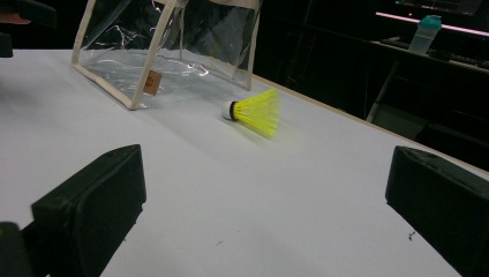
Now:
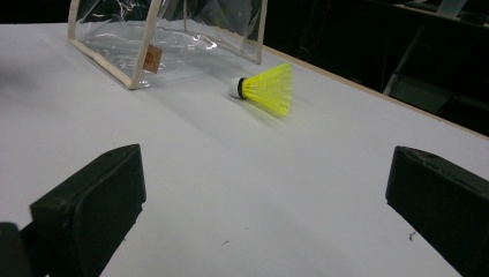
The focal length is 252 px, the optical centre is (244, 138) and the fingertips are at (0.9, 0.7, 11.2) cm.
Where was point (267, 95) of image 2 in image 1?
[256, 117]
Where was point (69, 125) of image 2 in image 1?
[72, 139]
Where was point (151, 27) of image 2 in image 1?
[153, 54]
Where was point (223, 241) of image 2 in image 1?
[217, 242]
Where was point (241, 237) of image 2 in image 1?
[233, 238]
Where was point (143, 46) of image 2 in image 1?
[145, 71]
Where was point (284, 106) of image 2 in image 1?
[271, 127]
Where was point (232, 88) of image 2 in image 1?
[224, 110]
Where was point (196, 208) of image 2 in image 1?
[192, 213]
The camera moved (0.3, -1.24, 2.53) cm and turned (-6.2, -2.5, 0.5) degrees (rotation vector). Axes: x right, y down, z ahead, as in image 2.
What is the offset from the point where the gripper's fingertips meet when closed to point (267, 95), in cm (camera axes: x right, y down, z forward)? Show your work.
In image 1: (256, 117)
Lens distortion: small
Corrected for the turn = (256, 117) rotated by (6.2, 2.5, -0.5) degrees = (267, 89)
Parallax in y = 89 - 95 = -6 px, too small to triangulate
Depth ≈ 30.3 cm
Right of the camera = (x - centre x) · depth / focal length = (267 - 244) · 30.3 / 252 = 2.8 cm
Down from the camera = (y - centre y) · depth / focal length = (95 - 138) · 30.3 / 252 = -5.2 cm
Offset = (right, down, depth) - fingertips = (2.8, -5.2, 30.3) - (0.9, 0.7, 11.2) = (1.9, -5.9, 19.1) cm
Between the fingers? no
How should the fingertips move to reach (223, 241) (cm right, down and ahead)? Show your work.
In image 1: (217, 242)
Lens distortion: small
Corrected for the turn = (217, 242) rotated by (6.2, 2.5, -0.5) degrees = (230, 211)
Parallax in y = 211 - 241 = -30 px
Pixels from centre = 211 - 138 = 73 px
Depth = (focal length · move down - pixels from centre · move ahead) / parallax = (252 · (-1.24) - 73 · 2.53) / (-30) = (-312.48 - 184.69) / (-30) = -497.17 / (-30) = 16.6 cm
Right of the camera = (x - centre x) · depth / focal length = (223 - 244) · 16.6 / 252 = -1.4 cm
Down from the camera = (y - centre y) · depth / focal length = (241 - 138) · 16.6 / 252 = 6.8 cm
Offset = (right, down, depth) - fingertips = (-1.4, 6.8, 16.6) - (0.9, 0.7, 11.2) = (-2.3, 6.1, 5.4) cm
Between the fingers? no
